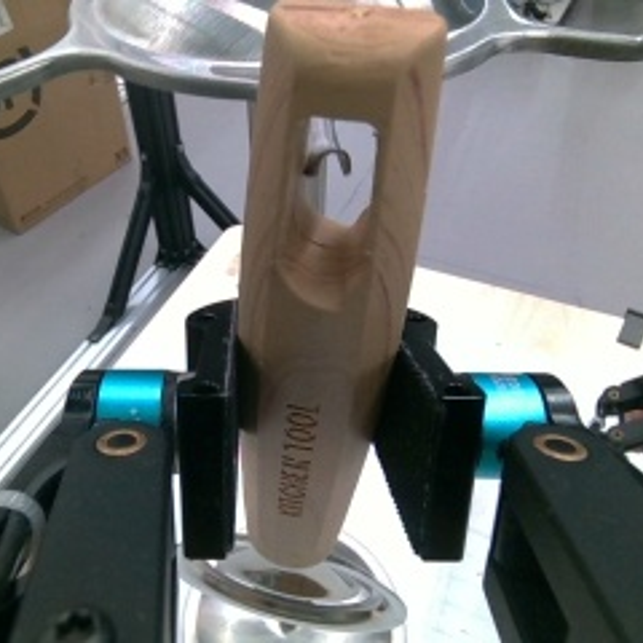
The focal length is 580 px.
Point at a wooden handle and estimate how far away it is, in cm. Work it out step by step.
Pixel: (301, 435)
Edges: (241, 272), (405, 295)
Span in pixels = √((405 - 241)² + (295 - 272)²) = 166 px
True span ≈ 2.5 cm
Depth = focal length × true span / span in pixels = 580 × 2.5 / 166 = 8.7 cm
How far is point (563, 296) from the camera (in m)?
1.485
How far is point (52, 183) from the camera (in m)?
1.816
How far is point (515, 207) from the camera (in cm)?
174.7
